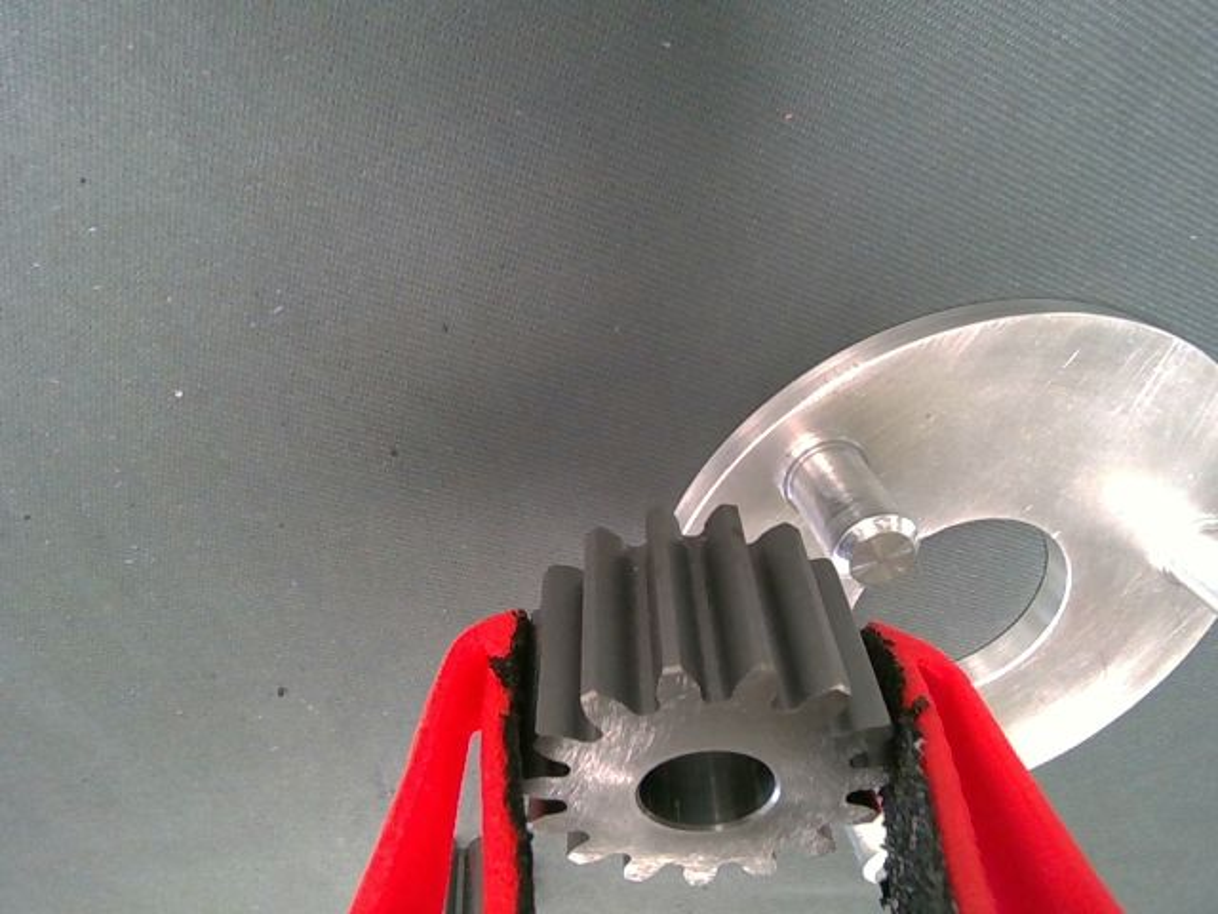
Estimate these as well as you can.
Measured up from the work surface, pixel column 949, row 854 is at 3.3 inches.
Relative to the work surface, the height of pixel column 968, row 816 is 3.2 inches.
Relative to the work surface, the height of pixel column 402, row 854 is 3.2 inches.
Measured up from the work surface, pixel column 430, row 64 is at 0.0 inches.
